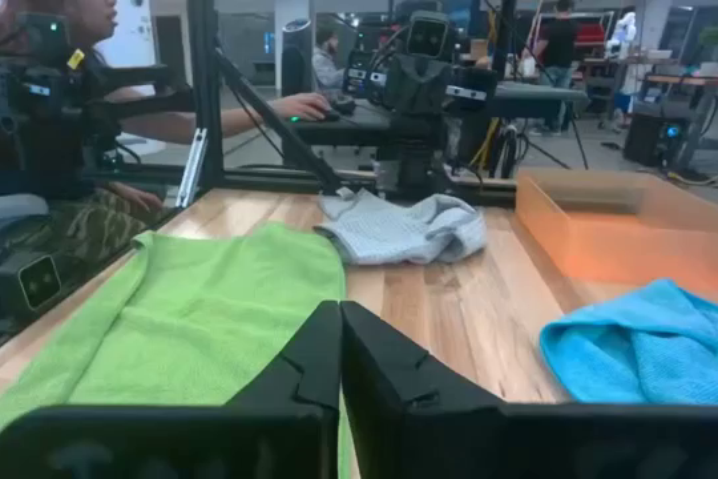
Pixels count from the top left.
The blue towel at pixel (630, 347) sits 34.5 cm from the camera.
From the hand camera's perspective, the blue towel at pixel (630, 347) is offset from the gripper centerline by 14.7 cm down.
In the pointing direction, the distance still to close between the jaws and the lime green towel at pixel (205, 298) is 29.2 cm.
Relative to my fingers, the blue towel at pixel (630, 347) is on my right.
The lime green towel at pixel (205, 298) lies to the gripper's left.
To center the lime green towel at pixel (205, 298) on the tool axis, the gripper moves 10.5 cm left and 15.2 cm down.
